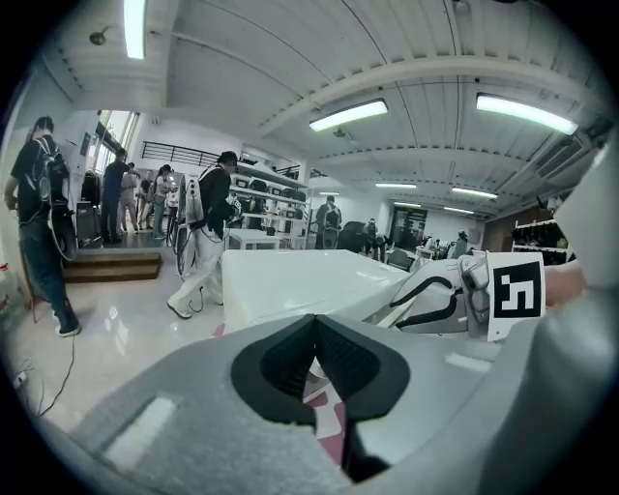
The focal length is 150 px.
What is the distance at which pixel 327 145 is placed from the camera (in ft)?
10.043

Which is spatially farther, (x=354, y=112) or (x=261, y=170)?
(x=261, y=170)

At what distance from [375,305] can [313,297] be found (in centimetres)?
11.3

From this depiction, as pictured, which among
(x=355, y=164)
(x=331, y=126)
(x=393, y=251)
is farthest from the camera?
(x=355, y=164)

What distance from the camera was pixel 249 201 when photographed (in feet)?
8.188

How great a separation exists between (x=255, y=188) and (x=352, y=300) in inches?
110.31

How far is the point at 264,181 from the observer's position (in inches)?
105.52

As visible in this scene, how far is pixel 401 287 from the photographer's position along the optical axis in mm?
189

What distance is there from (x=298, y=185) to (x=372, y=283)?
3.359 meters

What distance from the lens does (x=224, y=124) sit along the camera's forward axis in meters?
2.070

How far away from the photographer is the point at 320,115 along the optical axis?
78.33 inches

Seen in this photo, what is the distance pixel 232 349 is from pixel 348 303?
0.147 m

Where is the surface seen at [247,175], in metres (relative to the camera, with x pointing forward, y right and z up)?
(2.540, -1.242, 1.294)

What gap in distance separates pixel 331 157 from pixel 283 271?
4162 mm

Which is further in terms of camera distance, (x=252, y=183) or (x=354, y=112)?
(x=252, y=183)

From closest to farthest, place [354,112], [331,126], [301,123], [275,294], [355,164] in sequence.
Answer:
[275,294], [354,112], [331,126], [301,123], [355,164]

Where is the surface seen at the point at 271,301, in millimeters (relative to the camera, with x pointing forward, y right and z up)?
(152, -45, -65)

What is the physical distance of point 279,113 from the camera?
205.3 centimetres

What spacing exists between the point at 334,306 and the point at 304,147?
13.062 ft

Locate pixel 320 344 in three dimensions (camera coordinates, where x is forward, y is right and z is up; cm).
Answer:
(9.2, 0.7, -7.4)

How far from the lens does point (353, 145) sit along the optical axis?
2.856 m

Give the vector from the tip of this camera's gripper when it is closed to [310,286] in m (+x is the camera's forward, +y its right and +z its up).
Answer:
(0.094, -0.009, -0.010)

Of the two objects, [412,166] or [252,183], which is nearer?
[252,183]

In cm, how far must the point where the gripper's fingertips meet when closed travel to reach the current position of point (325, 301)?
6.4

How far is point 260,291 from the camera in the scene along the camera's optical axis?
0.166 m

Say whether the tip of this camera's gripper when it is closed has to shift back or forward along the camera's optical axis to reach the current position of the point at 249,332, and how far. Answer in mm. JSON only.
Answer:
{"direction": "back", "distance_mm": 34}

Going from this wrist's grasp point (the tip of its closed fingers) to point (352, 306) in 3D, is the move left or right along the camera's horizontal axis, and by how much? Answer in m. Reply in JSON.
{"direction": "right", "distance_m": 0.044}
